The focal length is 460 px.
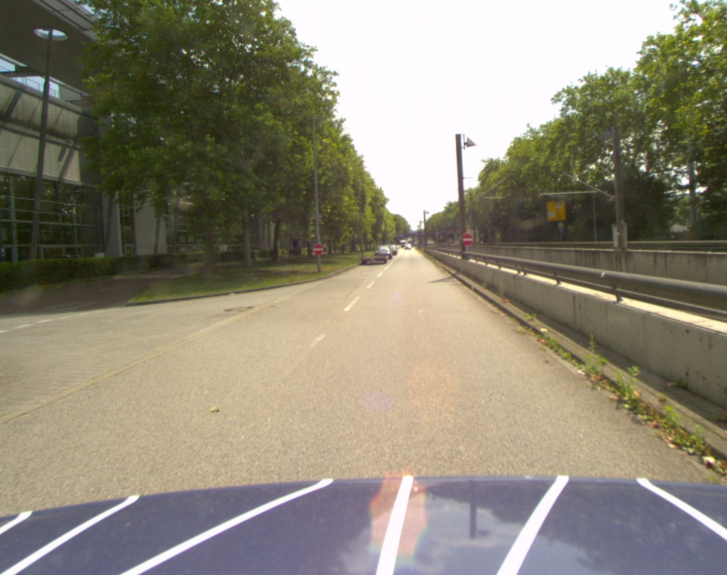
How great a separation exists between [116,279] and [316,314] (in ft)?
77.3

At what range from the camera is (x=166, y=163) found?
79.2 feet

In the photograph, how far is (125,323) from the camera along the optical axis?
41.8ft

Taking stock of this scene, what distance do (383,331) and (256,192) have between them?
1542 cm

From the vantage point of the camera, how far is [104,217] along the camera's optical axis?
5064 cm

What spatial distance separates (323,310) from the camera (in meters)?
12.4

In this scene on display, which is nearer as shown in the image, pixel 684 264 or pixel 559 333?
pixel 559 333

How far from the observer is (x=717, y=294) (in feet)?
47.2

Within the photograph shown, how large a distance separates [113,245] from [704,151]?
54.1 meters

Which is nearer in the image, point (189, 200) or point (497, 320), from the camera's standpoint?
point (497, 320)

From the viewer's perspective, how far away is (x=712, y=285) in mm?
14607

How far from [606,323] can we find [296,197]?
2306cm

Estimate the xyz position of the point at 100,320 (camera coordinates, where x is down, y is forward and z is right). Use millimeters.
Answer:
(863, 13808, -7253)

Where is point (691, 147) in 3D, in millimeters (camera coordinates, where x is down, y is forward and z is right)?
(-10511, 31428, 24880)

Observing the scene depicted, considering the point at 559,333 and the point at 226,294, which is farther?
the point at 226,294

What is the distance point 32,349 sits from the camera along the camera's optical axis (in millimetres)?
10230

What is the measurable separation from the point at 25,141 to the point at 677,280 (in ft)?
160

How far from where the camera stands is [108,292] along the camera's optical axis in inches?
907

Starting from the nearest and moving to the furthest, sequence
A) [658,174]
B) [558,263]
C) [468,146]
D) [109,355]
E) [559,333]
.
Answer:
[559,333] < [109,355] < [468,146] < [558,263] < [658,174]

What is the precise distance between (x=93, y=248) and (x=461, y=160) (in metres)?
44.1

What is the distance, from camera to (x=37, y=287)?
1026 inches

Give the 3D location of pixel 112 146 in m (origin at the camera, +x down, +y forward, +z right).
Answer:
(-6.99, 23.32, -12.12)

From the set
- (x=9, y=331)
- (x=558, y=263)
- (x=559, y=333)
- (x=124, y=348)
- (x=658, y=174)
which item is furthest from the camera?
(x=658, y=174)
